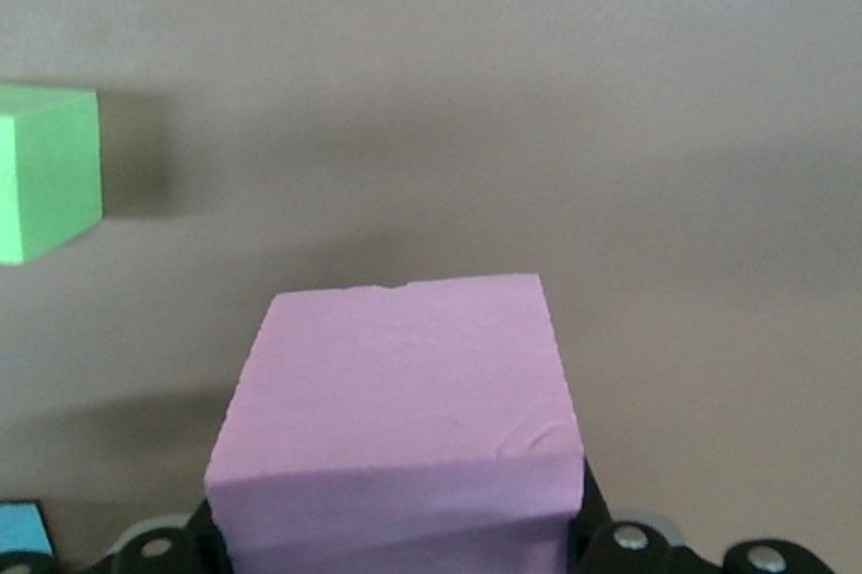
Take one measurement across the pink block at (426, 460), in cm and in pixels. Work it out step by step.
Physical size: about 5.9 cm
Edges: (212, 460), (583, 460)
Size in pixels = 583 - 212 = 371 px
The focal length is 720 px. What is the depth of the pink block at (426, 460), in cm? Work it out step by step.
Depth = focal length * physical size / size in pixels = 720 * 5.9 / 371 = 11.5 cm
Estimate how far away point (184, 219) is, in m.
0.331
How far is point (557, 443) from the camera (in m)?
0.112
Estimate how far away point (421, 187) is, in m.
0.320
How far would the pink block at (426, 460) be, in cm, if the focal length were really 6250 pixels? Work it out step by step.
Depth = focal length * physical size / size in pixels = 6250 * 5.9 / 371 = 99.4 cm
